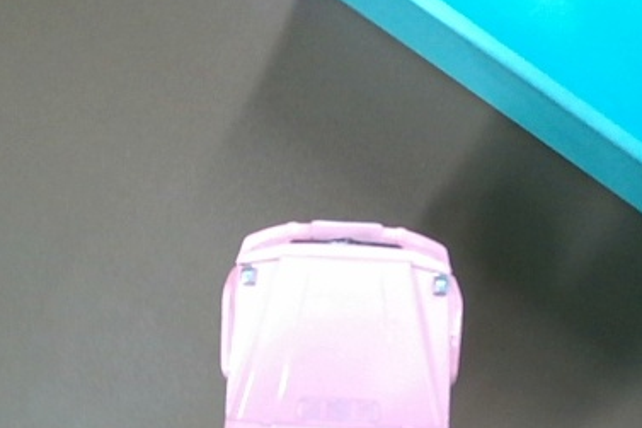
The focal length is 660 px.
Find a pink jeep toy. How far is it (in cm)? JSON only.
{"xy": [343, 312], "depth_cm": 13.1}
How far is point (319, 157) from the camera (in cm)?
25.7
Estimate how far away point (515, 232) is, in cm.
25.8
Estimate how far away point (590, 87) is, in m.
0.247
